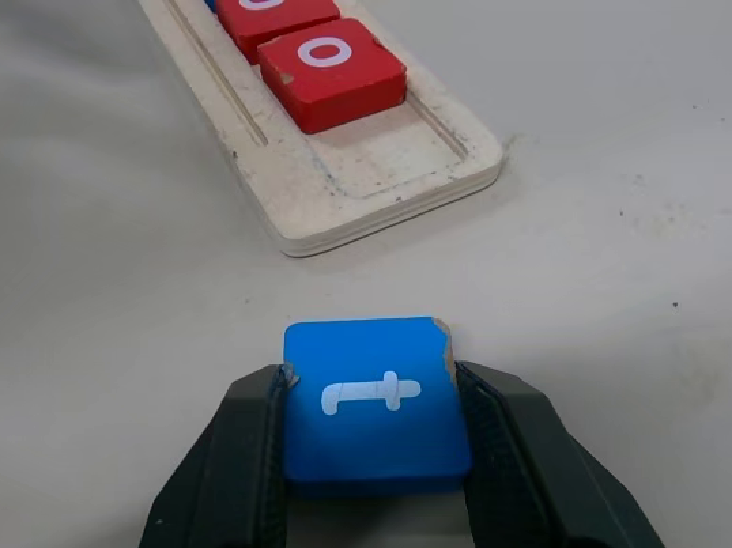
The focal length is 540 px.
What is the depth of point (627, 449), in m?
0.093
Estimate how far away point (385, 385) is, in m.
0.090
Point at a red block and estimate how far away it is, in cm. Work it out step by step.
Pixel: (332, 75)
Edge pixels: (273, 93), (391, 53)
Size in pixels = √((391 - 273)² + (93 - 53)²) = 125 px
True size ≈ 3.2 cm
Depth = focal length × true size / size in pixels = 540 × 3.2 / 125 = 13.8 cm
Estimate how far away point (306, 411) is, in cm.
8.9
